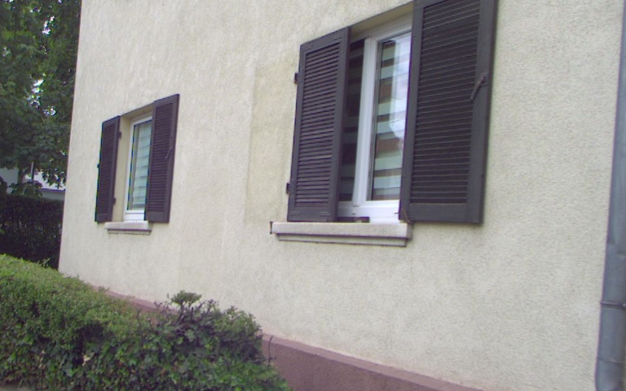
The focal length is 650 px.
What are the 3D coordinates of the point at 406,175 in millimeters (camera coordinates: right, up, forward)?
(547, 111, 4049)

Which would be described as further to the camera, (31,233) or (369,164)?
(31,233)

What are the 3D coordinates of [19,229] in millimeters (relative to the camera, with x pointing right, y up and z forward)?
(-5749, -621, 12089)

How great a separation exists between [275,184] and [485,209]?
6.60 ft

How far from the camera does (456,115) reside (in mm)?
3835

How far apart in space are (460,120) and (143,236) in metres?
4.41

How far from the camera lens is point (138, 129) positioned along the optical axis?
8205mm

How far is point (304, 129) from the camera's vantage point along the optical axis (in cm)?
493

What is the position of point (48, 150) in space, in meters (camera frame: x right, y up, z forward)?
(-4.45, 0.74, 10.52)

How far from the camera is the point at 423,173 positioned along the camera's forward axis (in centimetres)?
386

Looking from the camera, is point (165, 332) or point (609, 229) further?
point (165, 332)

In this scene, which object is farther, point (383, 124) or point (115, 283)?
point (115, 283)

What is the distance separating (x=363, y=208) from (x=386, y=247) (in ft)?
1.53

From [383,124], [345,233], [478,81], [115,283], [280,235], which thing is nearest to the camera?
[478,81]

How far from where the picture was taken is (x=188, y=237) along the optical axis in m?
6.28

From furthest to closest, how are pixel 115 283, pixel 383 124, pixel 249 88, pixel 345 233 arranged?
pixel 115 283 → pixel 249 88 → pixel 383 124 → pixel 345 233

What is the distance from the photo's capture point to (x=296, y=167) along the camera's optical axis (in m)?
4.94

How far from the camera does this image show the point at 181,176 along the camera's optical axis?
6.57 meters

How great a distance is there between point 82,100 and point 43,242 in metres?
4.02

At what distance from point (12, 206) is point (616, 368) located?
11.5 metres

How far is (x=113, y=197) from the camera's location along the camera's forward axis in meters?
7.93

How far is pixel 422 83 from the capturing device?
3984 millimetres

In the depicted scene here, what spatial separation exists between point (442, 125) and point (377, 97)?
0.85m
